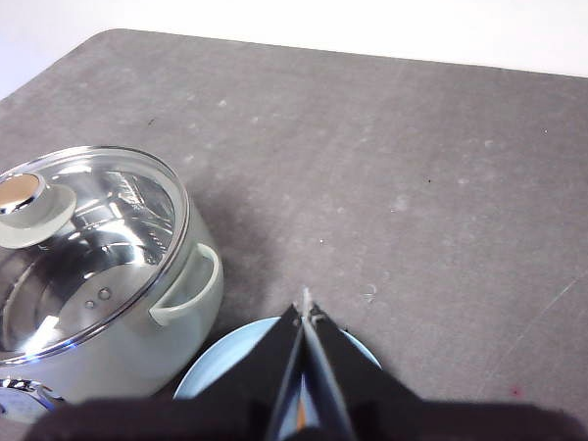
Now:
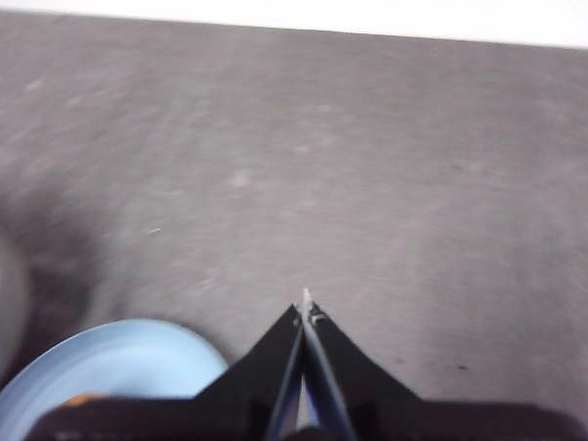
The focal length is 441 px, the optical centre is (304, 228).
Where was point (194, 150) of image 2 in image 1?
[358, 172]
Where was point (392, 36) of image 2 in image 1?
[561, 77]
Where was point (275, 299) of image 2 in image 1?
[432, 323]
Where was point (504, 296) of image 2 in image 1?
out of view
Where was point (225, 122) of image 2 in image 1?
[388, 149]
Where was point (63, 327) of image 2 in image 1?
[243, 314]
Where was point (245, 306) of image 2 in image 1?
[403, 324]
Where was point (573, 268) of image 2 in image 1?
out of view
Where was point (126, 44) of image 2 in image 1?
[300, 72]
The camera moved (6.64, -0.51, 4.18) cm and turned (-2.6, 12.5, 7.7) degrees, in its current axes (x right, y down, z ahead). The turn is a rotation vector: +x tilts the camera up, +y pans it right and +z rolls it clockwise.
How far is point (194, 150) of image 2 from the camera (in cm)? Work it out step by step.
Same point in image 1: (358, 172)
Lens distortion: small
Without the rotation = (358, 172) rotated by (2.6, -12.5, -7.7) degrees = (252, 151)
Parallax in x = 252 - 194 = 58 px
Pixels from centre = 252 - 304 = -52 px
Depth = (focal length * move right - pixels from centre * move ahead) / parallax = (441 * 6.64 - (-52) * 4.18) / 58 = (2928.24 - (-217.36)) / 58 = 3145.6 / 58 = 54.2 cm
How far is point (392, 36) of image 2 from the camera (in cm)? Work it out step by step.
Same point in image 1: (561, 77)
Lens distortion: small
Without the rotation = (561, 77) rotated by (2.6, -12.5, -7.7) degrees = (427, 44)
Parallax in x = 427 - 392 = 35 px
Pixels from centre = 427 - 304 = 123 px
Depth = (focal length * move right - pixels from centre * move ahead) / parallax = (441 * 6.64 - 123 * 4.18) / 35 = (2928.24 - 514.14) / 35 = 2414.1 / 35 = 69.0 cm
